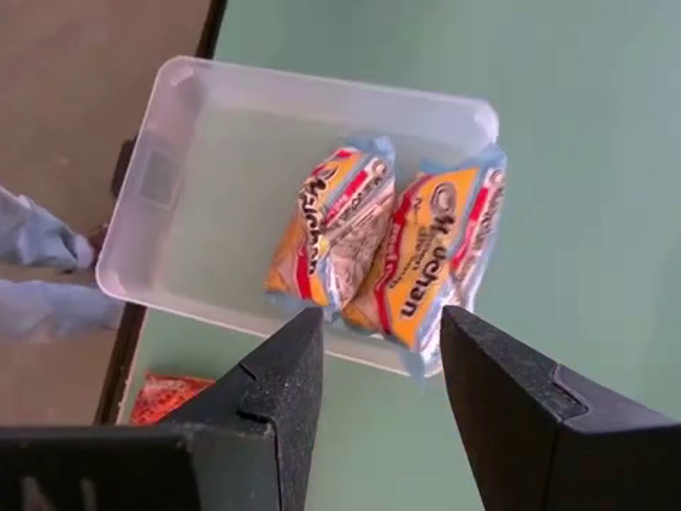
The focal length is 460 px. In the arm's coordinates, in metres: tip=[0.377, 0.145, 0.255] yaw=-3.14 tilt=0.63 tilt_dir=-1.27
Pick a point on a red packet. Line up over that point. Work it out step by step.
Red packet: pixel (168, 391)
Going straight down, the gripper lands at: (428, 354)
Error right in the image ≈ -0.193 m
Error up in the image ≈ -0.026 m
Image right, in the arm's axes = (cos(yaw), sin(yaw)) = (cos(-3.14), sin(-3.14)) = (-1.000, -0.002)
Image up, in the arm's axes = (-sin(yaw), cos(yaw)) = (0.002, -1.000)
Move = error right · image right + error up · image up = -0.193 · (-1.000, -0.002) + (-0.026) · (0.002, -1.000) = (0.193, 0.026) m
Target = tip + move = (0.377, 0.145) + (0.193, 0.026) = (0.570, 0.171) m
Distance to move = √(0.193² + 0.026²) = 0.195 m
Lined up to begin with (within 0.02 m)? 0.195 ≥ 0.02, so no
